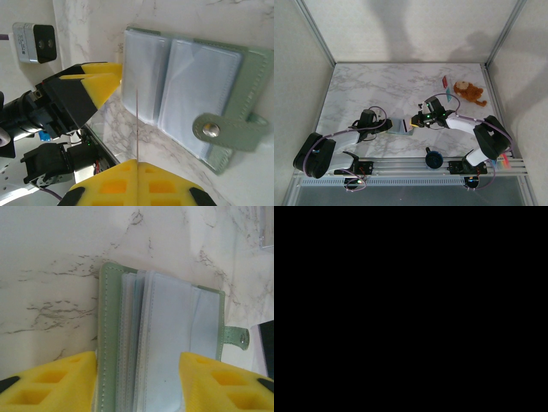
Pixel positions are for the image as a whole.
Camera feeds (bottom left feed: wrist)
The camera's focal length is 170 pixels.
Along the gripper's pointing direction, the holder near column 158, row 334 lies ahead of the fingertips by two centimetres.
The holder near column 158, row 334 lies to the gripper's right.
